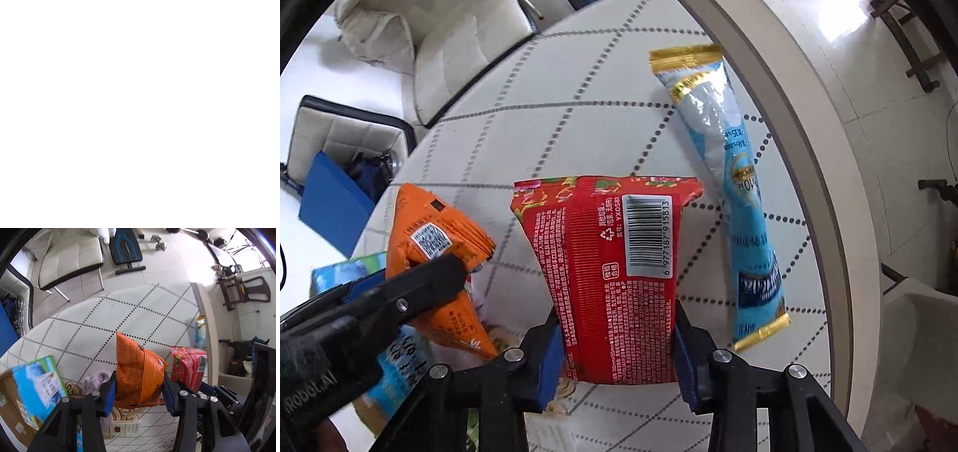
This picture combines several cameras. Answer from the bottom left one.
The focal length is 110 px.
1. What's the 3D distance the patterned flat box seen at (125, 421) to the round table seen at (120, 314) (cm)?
~24.2 cm.
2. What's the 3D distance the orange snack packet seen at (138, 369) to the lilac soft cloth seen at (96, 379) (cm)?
~9.6 cm.
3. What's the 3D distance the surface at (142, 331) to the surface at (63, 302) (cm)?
~97.9 cm.
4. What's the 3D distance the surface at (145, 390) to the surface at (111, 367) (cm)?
~10.9 cm.
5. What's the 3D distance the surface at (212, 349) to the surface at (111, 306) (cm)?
~28.1 cm.
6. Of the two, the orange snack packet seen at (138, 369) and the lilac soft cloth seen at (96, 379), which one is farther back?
The lilac soft cloth.
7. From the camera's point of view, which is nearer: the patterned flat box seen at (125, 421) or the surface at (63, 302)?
The patterned flat box seen at (125, 421).
